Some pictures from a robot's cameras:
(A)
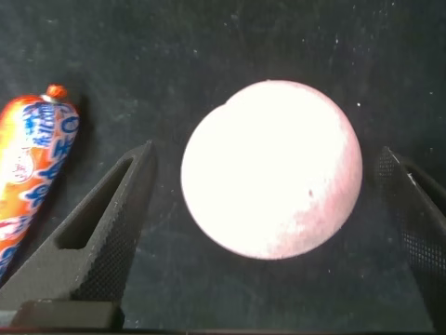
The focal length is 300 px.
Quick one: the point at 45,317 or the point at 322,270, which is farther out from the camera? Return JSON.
{"estimate": "point at 322,270"}
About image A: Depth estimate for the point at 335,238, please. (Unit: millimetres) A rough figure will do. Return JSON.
{"estimate_mm": 149}
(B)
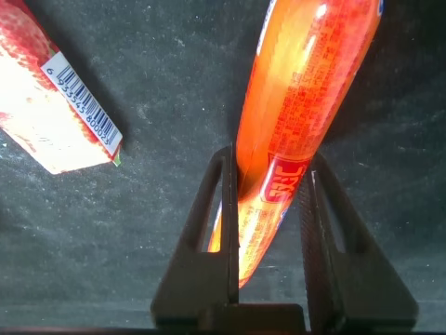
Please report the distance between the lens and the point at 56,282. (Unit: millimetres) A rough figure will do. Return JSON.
{"estimate_mm": 241}
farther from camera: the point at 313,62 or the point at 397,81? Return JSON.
{"estimate": "point at 397,81"}
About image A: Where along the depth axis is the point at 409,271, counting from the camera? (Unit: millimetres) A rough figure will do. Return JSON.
{"estimate_mm": 148}
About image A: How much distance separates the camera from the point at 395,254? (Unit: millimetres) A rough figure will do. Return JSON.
{"estimate_mm": 146}
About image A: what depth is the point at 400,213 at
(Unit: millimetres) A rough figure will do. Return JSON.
{"estimate_mm": 104}
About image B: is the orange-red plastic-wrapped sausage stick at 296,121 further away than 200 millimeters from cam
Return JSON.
{"estimate": false}
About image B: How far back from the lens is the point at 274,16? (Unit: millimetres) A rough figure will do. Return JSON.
{"estimate_mm": 77}
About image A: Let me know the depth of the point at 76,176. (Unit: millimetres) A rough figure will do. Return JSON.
{"estimate_mm": 162}
